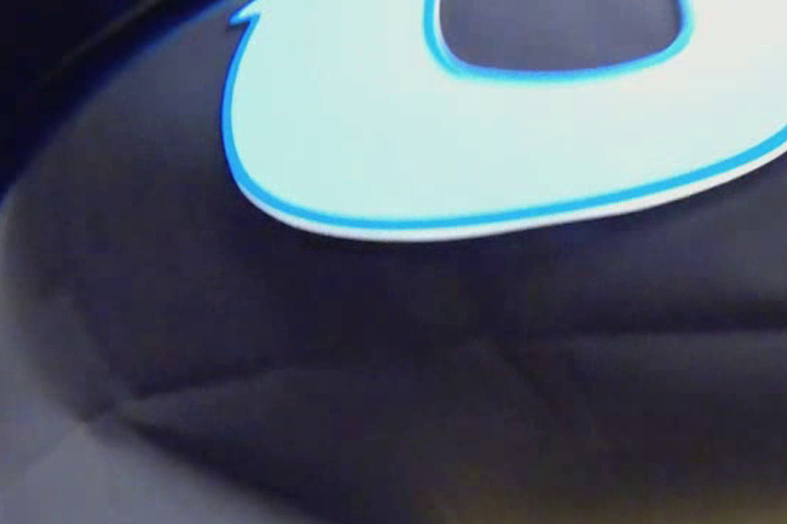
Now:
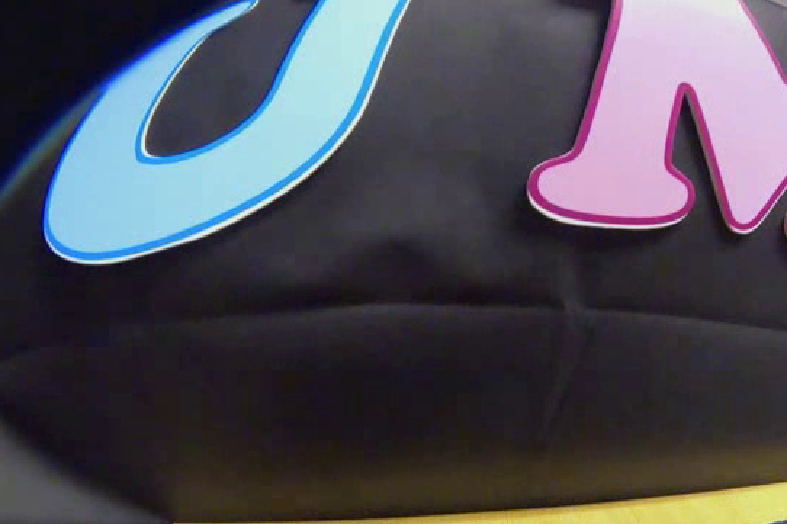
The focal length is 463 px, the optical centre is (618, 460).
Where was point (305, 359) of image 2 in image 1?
[753, 389]
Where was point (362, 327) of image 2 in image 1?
out of view
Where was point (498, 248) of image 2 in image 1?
out of view
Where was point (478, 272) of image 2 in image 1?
out of view
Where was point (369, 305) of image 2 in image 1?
out of view
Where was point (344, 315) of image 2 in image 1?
out of view
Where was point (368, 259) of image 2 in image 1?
out of view
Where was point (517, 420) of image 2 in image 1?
out of view
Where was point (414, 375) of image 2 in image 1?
out of view
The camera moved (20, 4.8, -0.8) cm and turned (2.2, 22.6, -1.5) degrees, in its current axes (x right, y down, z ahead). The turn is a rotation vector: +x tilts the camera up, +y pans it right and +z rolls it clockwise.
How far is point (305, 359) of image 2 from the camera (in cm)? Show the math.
Match in image 1: (753, 389)
Lens distortion: too large to triangulate
Depth ≈ 27.3 cm
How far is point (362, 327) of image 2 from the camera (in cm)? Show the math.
Match in image 1: out of view, so can't triangulate
Depth ≈ 27.3 cm
